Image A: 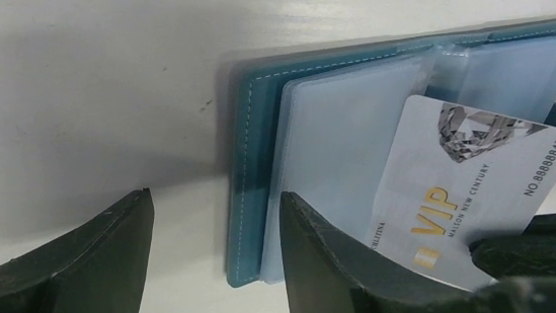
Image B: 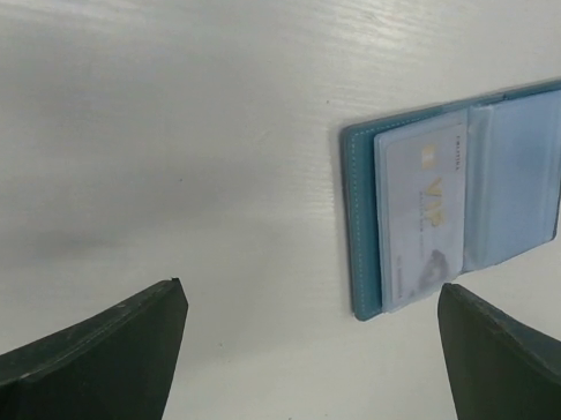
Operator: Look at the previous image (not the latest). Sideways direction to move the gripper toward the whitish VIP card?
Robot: right
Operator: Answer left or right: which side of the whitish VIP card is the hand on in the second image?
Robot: left
